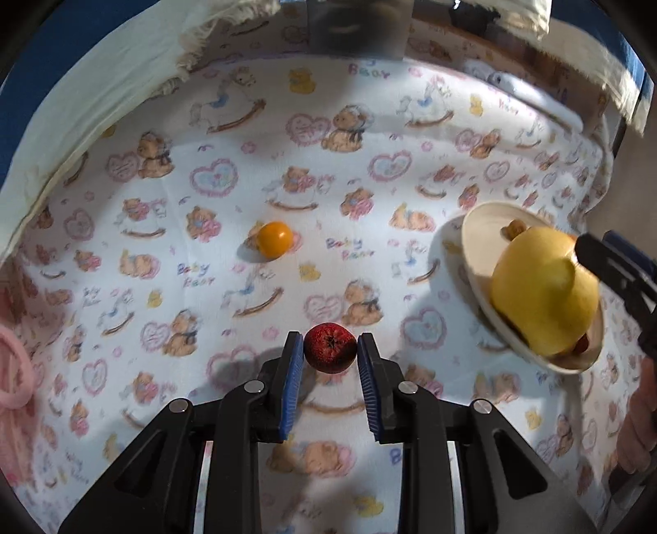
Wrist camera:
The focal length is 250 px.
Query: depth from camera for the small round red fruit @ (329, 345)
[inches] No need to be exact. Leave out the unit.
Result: 4
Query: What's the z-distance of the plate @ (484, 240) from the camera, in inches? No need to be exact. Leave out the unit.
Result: 8
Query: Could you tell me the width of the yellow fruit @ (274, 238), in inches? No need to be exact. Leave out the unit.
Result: 1
